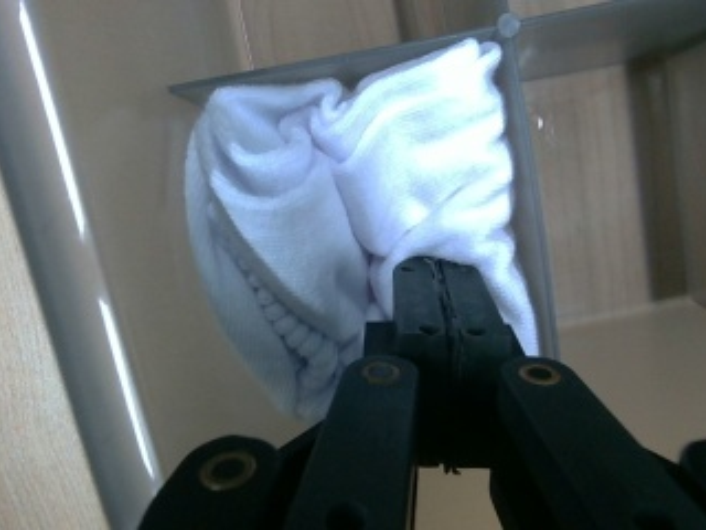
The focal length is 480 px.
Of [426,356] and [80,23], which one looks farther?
[80,23]

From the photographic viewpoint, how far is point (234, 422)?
143mm

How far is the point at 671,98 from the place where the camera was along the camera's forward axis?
0.406 ft

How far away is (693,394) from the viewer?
0.448ft

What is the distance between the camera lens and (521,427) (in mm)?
62

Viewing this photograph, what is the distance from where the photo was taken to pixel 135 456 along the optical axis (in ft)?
0.485

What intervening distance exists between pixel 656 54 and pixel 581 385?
0.338 ft

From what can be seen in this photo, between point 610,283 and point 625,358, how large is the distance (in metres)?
0.024

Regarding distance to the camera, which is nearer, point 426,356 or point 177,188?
point 426,356

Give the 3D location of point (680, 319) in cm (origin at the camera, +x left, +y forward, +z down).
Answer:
(-9.7, 13.4, 1.6)

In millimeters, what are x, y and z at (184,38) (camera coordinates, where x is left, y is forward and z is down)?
(44, 129, -59)

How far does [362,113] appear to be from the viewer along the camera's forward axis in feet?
0.302

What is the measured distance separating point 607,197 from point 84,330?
15.4cm

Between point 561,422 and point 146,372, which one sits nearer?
point 561,422

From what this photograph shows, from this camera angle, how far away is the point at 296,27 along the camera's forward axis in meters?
0.127

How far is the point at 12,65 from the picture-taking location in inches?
5.20

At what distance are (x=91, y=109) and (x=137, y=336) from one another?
6.3 centimetres

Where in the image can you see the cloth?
(345, 166)
